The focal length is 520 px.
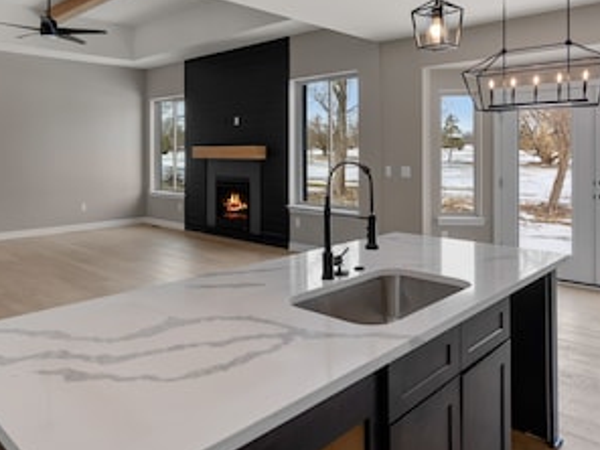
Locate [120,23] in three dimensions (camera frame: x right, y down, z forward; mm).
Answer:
(-2780, -3131, 7570)

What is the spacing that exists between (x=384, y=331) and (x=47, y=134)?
25.8 feet

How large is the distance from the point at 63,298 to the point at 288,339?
3.92 m

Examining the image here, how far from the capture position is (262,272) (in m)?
2.16

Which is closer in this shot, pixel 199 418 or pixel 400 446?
pixel 199 418

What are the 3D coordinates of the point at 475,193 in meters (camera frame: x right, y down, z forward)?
(1.88, -0.39, 5.75)

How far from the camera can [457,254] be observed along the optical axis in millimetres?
2559

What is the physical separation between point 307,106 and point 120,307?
5.50 m

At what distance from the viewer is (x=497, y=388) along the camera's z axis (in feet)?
6.75

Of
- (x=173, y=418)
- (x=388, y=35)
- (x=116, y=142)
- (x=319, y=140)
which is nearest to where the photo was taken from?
(x=173, y=418)

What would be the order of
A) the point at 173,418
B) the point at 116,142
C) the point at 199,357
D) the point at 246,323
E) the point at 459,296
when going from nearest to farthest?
1. the point at 173,418
2. the point at 199,357
3. the point at 246,323
4. the point at 459,296
5. the point at 116,142

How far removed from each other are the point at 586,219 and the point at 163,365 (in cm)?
493

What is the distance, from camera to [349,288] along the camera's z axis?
212cm

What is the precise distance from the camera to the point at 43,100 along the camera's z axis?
308 inches

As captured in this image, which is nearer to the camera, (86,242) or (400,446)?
(400,446)

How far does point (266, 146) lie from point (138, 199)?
3371 millimetres

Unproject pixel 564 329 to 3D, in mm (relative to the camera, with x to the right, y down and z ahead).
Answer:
(1942, 724, 4115)

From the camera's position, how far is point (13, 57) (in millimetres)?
7390

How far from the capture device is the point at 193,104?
8.12 metres

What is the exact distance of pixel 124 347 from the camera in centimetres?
140

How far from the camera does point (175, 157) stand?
8.97 metres

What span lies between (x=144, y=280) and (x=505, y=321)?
13.5 feet

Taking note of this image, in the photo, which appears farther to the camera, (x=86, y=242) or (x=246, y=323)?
(x=86, y=242)
